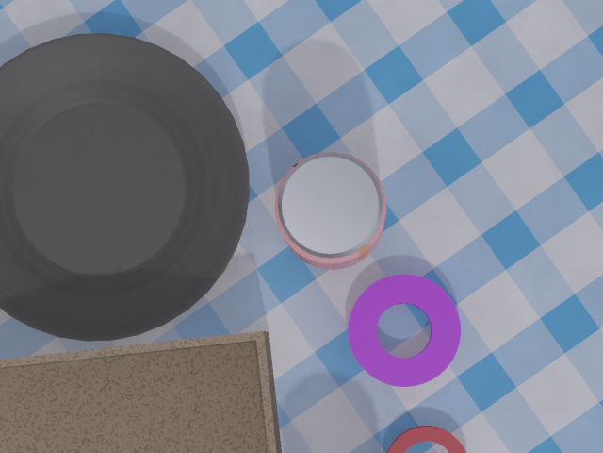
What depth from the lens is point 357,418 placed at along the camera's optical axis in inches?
50.51

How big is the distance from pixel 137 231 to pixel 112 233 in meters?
0.015

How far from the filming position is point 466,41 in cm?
129.5

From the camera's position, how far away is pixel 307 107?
4.247 ft

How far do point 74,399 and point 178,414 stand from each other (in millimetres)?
62

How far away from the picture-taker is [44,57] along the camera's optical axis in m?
1.281

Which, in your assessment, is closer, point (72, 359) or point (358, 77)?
point (72, 359)

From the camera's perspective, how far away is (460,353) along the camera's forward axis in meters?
1.284

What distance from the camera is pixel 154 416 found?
1.283 metres

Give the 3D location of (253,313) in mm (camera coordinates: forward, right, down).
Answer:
(1288, -28, 51)

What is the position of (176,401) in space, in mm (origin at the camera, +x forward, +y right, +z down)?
(1283, -73, 103)

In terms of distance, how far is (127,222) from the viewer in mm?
1289

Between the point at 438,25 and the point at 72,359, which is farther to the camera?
the point at 438,25

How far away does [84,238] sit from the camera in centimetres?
128.9

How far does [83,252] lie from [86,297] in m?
0.028

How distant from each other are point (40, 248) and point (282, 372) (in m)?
0.161

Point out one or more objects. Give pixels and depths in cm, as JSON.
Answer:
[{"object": "plate", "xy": [113, 187], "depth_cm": 129.1}]
